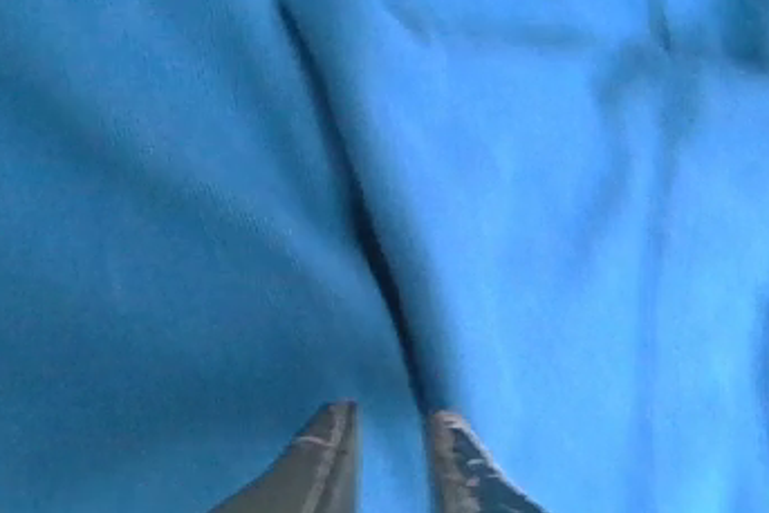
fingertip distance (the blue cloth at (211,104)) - 6.1cm.
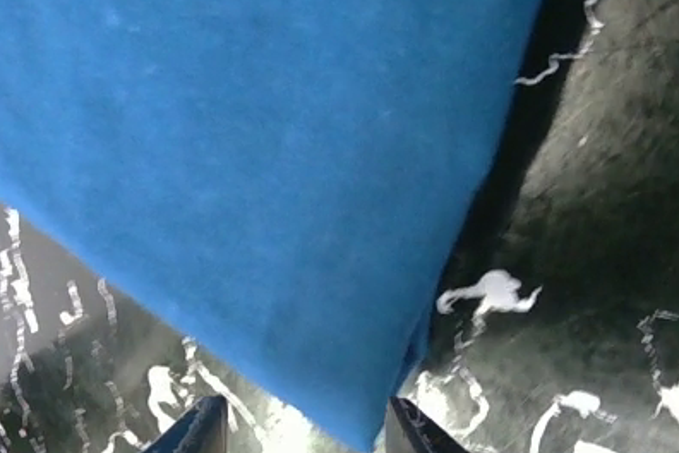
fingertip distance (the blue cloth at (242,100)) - 6.7cm.
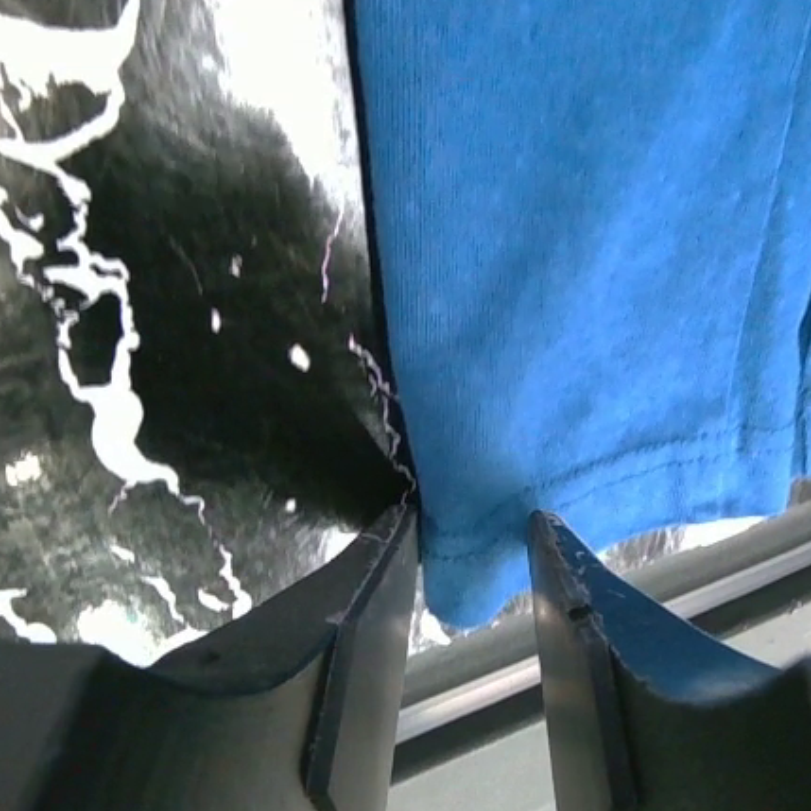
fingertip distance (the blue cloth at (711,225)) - 7.6cm.
